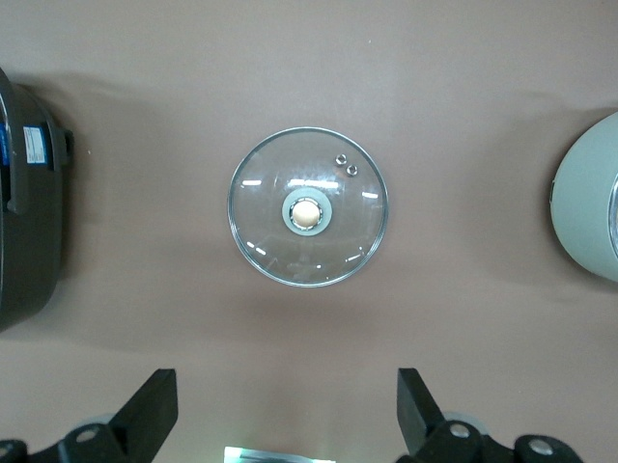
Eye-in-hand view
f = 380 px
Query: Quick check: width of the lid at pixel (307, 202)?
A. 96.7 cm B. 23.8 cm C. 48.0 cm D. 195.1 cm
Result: B.
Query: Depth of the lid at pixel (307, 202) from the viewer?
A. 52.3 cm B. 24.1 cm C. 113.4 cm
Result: A.
